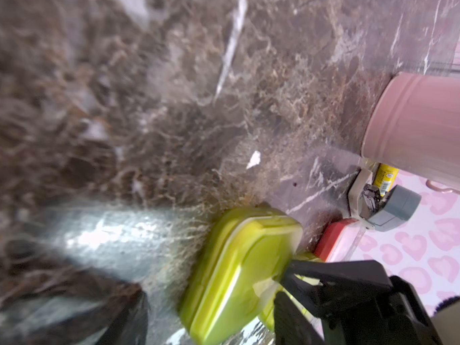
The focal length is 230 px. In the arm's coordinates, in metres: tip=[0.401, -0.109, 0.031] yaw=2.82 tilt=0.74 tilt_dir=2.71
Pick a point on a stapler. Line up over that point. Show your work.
Stapler: pixel (394, 208)
Going straight down, the gripper lands at: (181, 270)
Offset right in the picture ≈ 0.261 m
Offset up in the picture ≈ -0.074 m, ignoring height (the point only appears above the landing spot because of the viewpoint)
Picture right, in the arm's axes = (cos(yaw), sin(yaw)) = (cos(2.82), sin(2.82)) = (-0.949, 0.316)
Picture up, in the arm's axes = (-sin(yaw), cos(yaw)) = (-0.316, -0.949)
Move = offset right × picture right + offset up × picture up = 0.261 × (-0.949, 0.316) + (-0.074) × (-0.316, -0.949) = (-0.224, 0.153) m
New position = tip + move = (0.401, -0.109) + (-0.224, 0.153) = (0.177, 0.044) m
Distance to move = √((-0.224)² + 0.153²) = 0.271 m
Lined up to begin with (within 0.02 m)? 0.271 ≥ 0.02, so no
